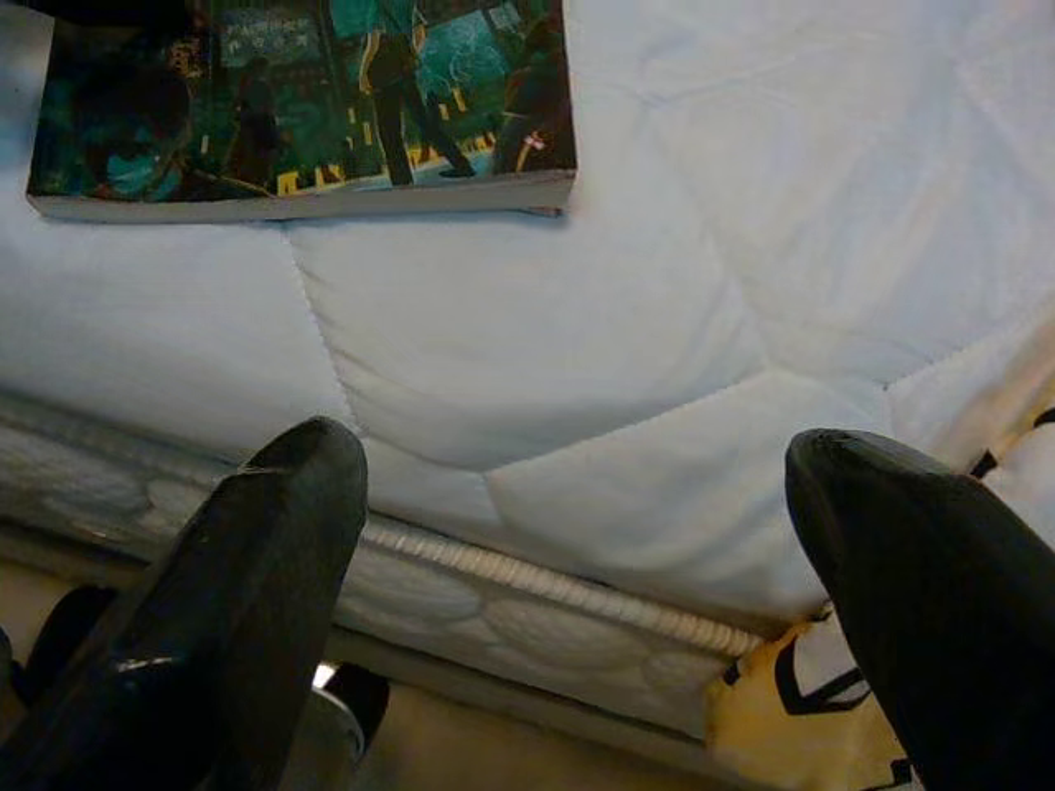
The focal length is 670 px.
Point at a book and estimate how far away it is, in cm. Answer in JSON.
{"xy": [266, 107], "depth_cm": 18.0}
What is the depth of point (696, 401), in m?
0.186
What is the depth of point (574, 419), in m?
0.184
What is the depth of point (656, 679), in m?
0.263
